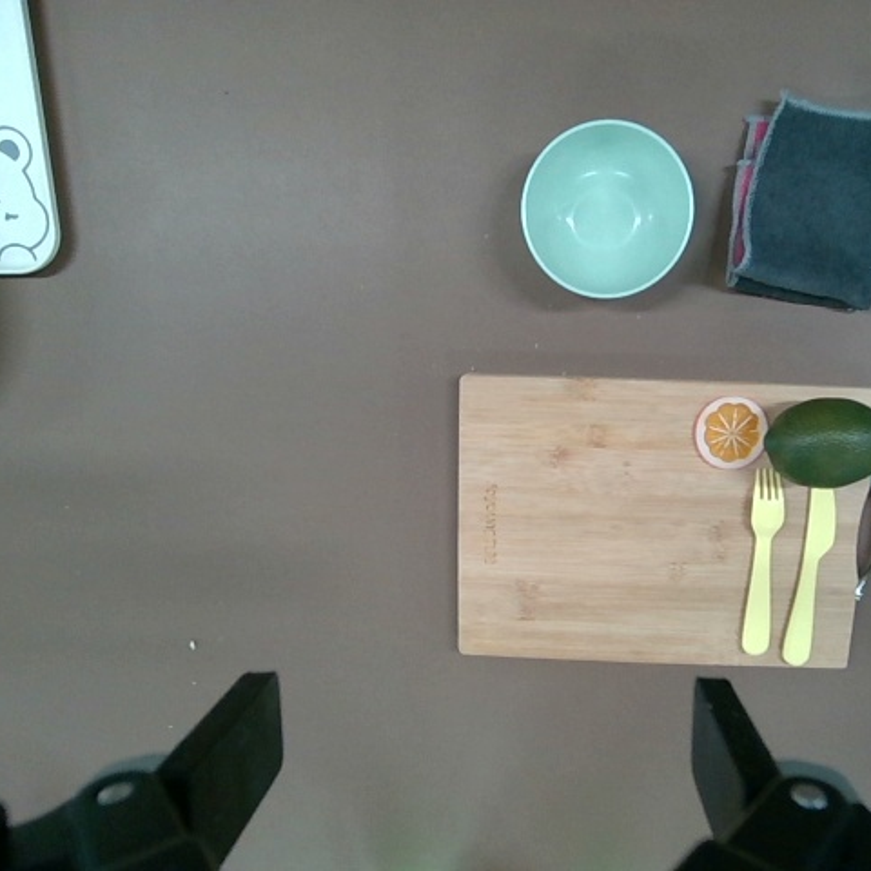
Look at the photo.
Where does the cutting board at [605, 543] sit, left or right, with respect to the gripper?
right
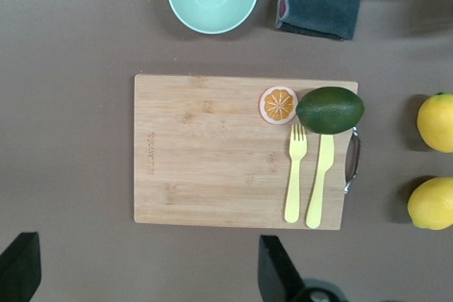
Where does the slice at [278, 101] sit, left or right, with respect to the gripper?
right
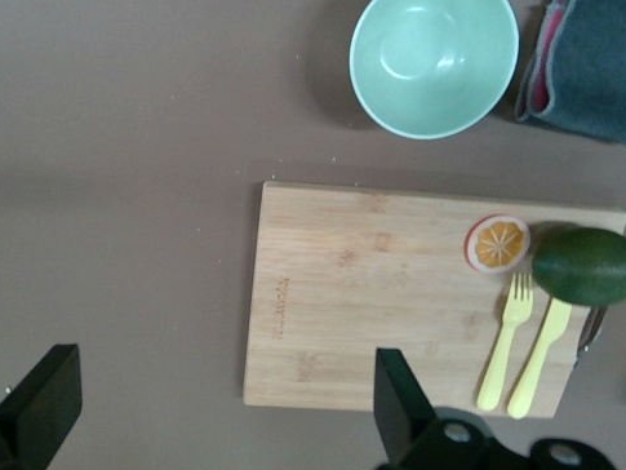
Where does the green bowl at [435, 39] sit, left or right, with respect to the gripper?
right
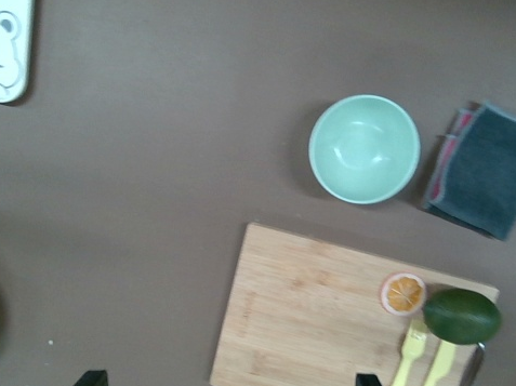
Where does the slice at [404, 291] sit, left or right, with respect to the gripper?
right
